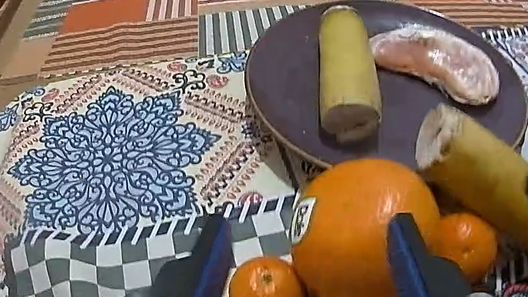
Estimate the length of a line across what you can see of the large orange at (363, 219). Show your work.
Physical size ≈ 6.5 cm
Edges: (318, 295), (398, 163)
Size in the image = sqrt((398 - 318)^2 + (295 - 163)^2) = 154 px
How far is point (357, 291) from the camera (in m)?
0.151
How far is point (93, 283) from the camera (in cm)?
17.0
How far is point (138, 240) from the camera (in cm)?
20.1
